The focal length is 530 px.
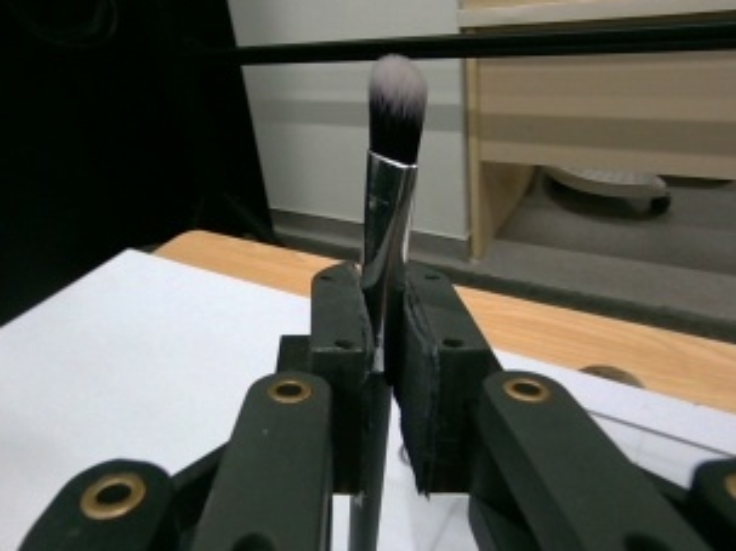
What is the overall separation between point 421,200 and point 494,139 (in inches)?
11.43

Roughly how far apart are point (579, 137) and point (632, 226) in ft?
1.812

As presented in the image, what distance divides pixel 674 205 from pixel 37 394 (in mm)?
1959

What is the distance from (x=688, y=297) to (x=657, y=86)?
567 millimetres

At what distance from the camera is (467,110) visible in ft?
4.702

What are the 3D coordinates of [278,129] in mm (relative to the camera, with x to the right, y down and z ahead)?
(-303, -489, 1752)

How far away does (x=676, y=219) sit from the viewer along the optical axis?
1770 mm

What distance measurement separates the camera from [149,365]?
45.1cm

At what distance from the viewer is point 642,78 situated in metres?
1.225

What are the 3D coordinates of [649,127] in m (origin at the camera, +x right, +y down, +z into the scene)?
(0.655, -0.346, 1.277)

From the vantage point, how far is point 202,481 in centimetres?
6.4

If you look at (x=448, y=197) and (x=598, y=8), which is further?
(x=448, y=197)

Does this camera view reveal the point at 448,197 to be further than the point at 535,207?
No

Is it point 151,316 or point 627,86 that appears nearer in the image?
point 151,316

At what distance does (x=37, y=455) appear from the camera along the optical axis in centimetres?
37.6

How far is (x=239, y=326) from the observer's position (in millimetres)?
484

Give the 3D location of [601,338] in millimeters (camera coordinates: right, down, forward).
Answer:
(190, 52, 446)

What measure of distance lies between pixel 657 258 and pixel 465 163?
0.636 m

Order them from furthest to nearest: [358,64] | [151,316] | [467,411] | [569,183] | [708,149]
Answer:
[569,183]
[358,64]
[708,149]
[151,316]
[467,411]

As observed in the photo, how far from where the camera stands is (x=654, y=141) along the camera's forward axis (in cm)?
128.9

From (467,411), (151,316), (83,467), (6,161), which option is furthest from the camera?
(6,161)

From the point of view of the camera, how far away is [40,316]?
1.753 feet

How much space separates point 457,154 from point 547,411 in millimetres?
1506
